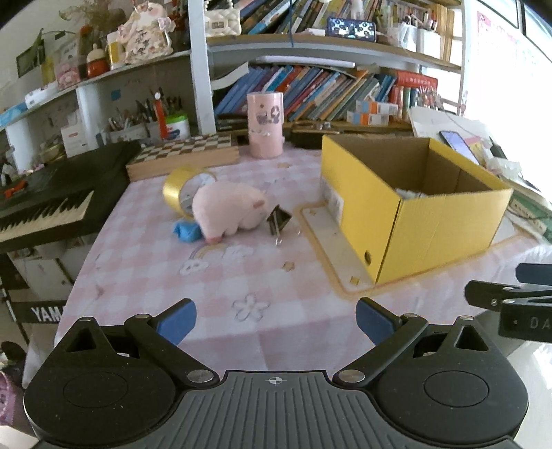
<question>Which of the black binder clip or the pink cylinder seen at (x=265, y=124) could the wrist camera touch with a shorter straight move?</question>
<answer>The black binder clip.</answer>
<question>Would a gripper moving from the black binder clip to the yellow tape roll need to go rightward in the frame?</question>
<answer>No.</answer>
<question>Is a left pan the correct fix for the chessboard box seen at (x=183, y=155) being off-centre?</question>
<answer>Yes.</answer>
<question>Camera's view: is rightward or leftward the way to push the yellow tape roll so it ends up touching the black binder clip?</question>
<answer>Rightward.</answer>
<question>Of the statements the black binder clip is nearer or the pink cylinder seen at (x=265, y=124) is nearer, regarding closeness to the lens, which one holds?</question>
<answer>The black binder clip is nearer.</answer>
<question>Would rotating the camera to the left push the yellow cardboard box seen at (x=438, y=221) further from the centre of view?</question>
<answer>Yes.</answer>
